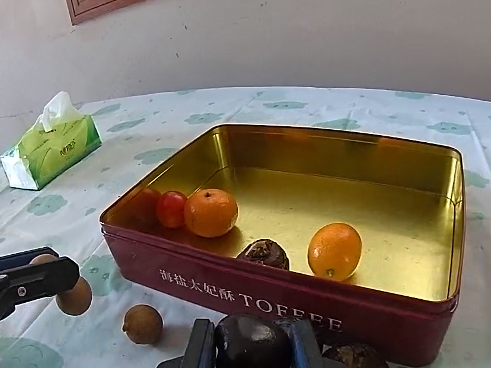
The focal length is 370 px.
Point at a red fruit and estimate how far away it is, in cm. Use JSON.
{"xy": [169, 208], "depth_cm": 29.8}
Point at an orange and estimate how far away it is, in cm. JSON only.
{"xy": [334, 254], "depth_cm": 22.1}
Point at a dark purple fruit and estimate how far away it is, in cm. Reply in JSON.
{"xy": [254, 350], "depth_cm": 10.9}
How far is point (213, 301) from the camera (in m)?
0.23
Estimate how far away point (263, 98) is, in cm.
57.7
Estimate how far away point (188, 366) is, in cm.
9.2
